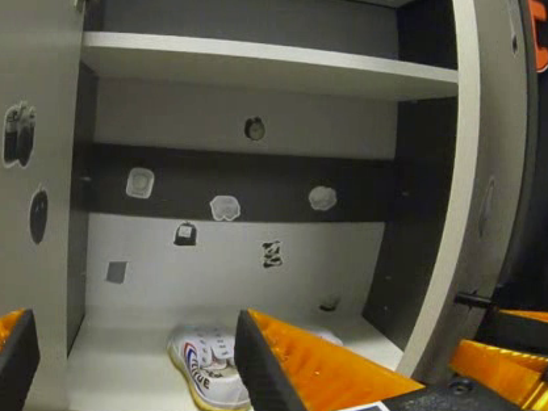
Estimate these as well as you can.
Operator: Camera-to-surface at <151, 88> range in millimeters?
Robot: 556 mm
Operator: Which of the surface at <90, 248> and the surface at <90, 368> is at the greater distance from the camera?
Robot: The surface at <90, 248>
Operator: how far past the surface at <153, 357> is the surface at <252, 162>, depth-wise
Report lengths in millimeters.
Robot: 96 mm
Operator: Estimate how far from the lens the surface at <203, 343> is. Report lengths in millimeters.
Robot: 530 mm
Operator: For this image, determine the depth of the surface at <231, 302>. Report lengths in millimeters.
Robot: 678 mm
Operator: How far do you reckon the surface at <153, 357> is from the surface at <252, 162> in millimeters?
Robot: 350 mm
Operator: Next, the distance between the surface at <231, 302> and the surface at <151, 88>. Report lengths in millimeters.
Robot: 406 mm
